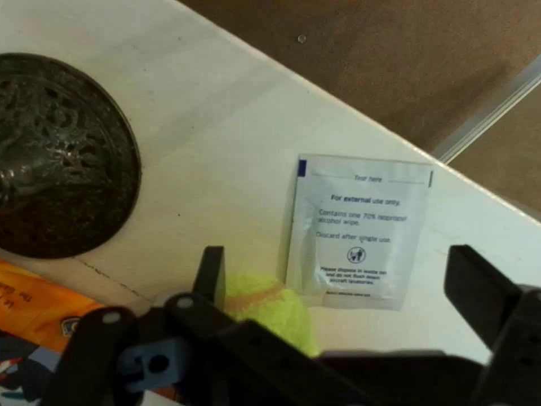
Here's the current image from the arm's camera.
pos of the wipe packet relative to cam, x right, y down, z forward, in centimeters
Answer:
4.8, -0.4, 19.5
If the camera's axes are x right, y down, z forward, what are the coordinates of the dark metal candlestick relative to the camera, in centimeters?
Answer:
-8.9, -0.9, 15.8
